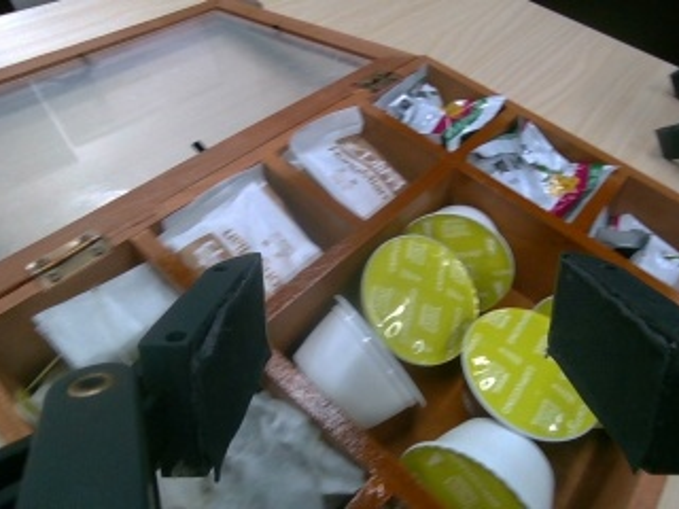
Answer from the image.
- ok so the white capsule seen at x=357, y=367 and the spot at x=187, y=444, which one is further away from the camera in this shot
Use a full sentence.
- Of the white capsule seen at x=357, y=367 and the spot at x=187, y=444, the camera is farther from the white capsule seen at x=357, y=367.
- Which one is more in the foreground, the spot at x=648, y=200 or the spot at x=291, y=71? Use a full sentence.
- Of the spot at x=648, y=200 and the spot at x=291, y=71, the one in front from the camera's view is the spot at x=648, y=200.
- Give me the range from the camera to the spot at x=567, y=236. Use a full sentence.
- The image puts the spot at x=567, y=236 at a depth of 193 mm.
